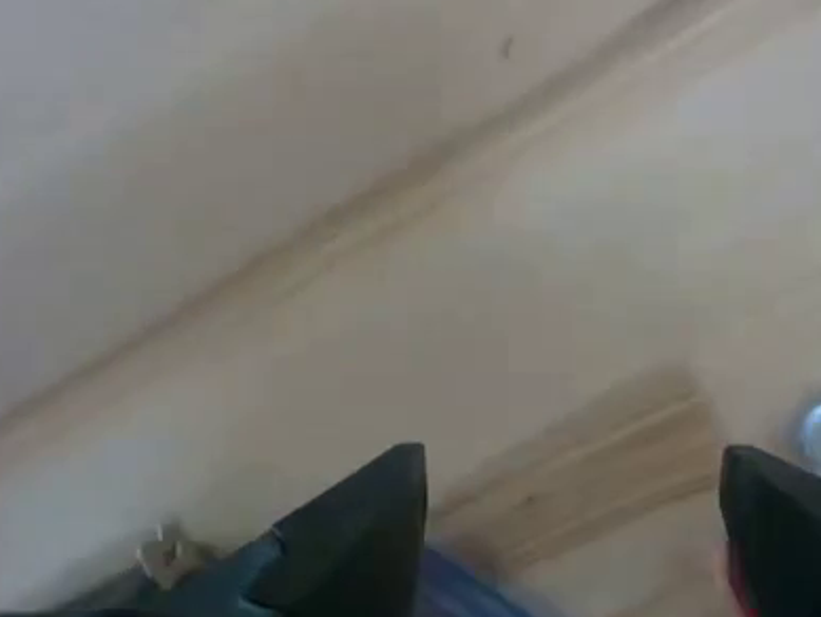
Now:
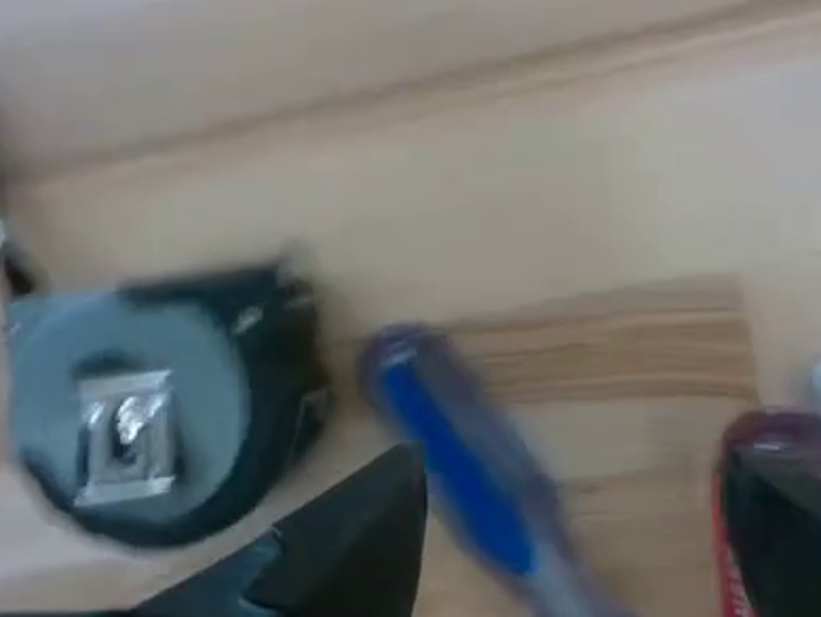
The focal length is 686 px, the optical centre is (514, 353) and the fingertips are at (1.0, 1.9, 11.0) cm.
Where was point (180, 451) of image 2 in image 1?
out of view
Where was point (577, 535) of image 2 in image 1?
out of view
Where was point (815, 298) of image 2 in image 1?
[771, 357]
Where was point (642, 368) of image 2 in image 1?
[617, 492]
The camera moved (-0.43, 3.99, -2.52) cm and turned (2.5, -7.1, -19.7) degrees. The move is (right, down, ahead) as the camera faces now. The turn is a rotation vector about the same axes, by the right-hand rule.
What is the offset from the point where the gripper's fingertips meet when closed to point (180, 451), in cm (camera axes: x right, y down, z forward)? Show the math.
Same point in image 1: out of view, so can't triangulate
Estimated depth: about 14.2 cm
Right of the camera = (x - centre x) * depth / focal length = (180 - 514) * 14.2 / 686 = -6.9 cm
Down from the camera = (y - centre y) * depth / focal length = (451 - 353) * 14.2 / 686 = 2.0 cm
Offset = (right, down, depth) - fingertips = (-6.9, 2.0, 14.2) - (1.0, 1.9, 11.0) = (-7.9, 0.1, 3.2) cm
Between the fingers? no
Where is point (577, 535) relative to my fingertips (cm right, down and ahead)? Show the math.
Same point in image 1: out of view, so can't triangulate
Estimated depth: about 16.9 cm
Right of the camera = (x - centre x) * depth / focal length = (577 - 514) * 16.9 / 686 = 1.6 cm
Down from the camera = (y - centre y) * depth / focal length = (535 - 353) * 16.9 / 686 = 4.5 cm
Offset = (right, down, depth) - fingertips = (1.6, 4.5, 16.9) - (1.0, 1.9, 11.0) = (0.6, 2.6, 5.9) cm
Between the fingers? no
